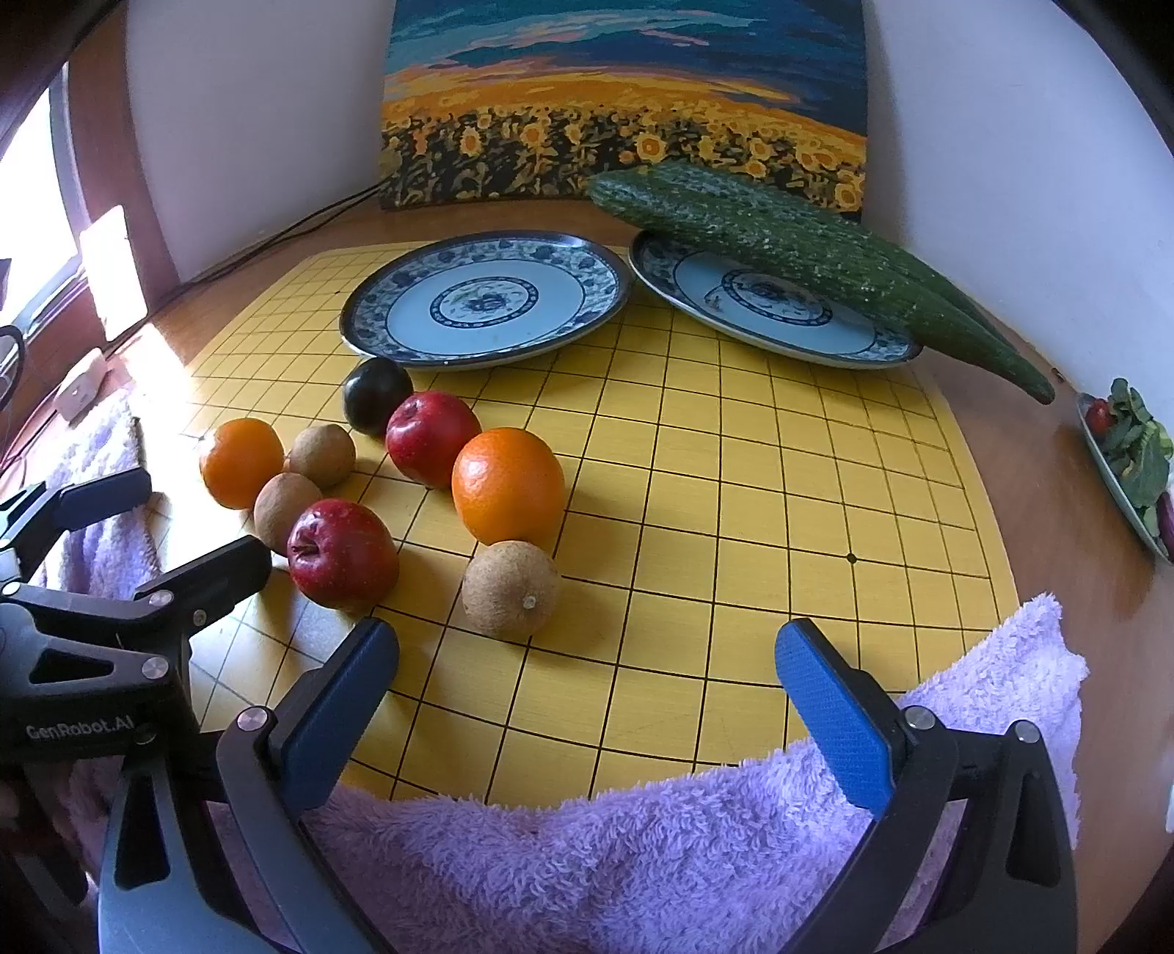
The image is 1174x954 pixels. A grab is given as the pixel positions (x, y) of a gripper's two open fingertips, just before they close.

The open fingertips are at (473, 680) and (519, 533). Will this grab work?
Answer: Yes

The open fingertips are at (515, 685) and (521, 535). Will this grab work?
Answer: Yes

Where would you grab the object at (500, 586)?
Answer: [[431, 629], [603, 579]]

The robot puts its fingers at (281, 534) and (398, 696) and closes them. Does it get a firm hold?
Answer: No

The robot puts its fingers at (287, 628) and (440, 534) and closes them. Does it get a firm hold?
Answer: Yes

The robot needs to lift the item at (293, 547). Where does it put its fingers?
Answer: [[296, 636], [423, 521]]

